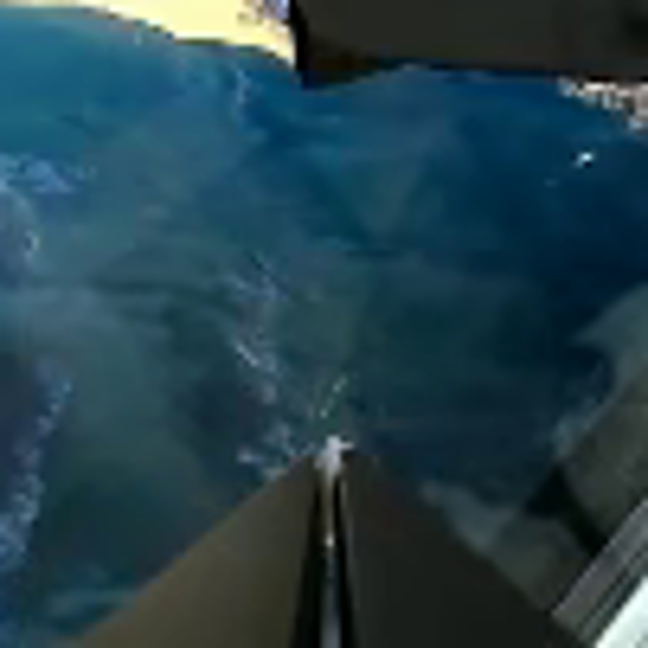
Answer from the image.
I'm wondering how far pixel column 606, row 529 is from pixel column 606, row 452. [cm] 3.6 cm
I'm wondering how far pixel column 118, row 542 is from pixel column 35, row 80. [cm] 19.1 cm
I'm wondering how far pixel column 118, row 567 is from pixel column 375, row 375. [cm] 14.4 cm
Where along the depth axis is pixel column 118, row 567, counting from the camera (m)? 0.576 m
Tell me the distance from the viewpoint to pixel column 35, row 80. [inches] 24.5 in
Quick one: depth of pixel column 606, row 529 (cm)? 68.8 cm
